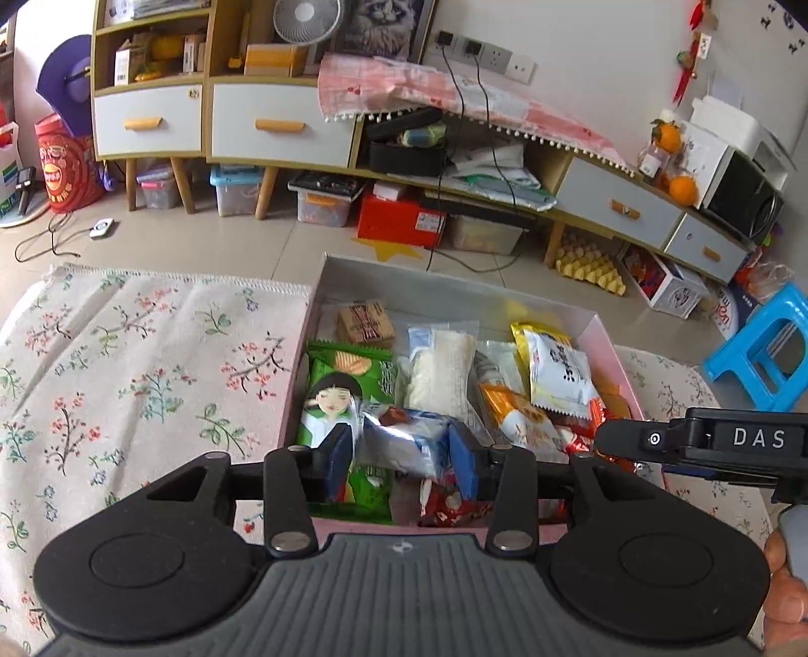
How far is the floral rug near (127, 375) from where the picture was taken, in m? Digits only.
0.209

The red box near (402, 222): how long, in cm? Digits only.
22.7

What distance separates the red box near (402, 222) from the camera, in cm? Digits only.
95.2

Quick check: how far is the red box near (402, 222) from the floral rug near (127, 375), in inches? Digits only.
33.0

